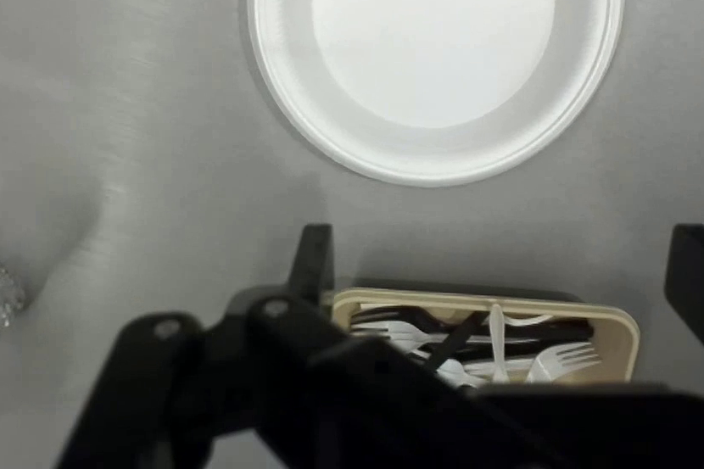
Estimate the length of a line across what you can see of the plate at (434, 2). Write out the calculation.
Physical size ≈ 22.8 cm
Edges: (248, 22), (619, 22)
Size in the image = 619 - 248 = 371 px
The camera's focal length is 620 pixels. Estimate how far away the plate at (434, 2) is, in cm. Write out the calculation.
Distance from the camera = focal length * physical size / size in the image = 620 * 22.8 / 371 = 38.1 cm
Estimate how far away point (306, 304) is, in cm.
11.9
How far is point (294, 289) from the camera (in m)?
0.125
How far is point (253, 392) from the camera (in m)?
0.115
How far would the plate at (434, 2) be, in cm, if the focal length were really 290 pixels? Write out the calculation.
Distance from the camera = focal length * physical size / size in the image = 290 * 22.8 / 371 = 17.8 cm
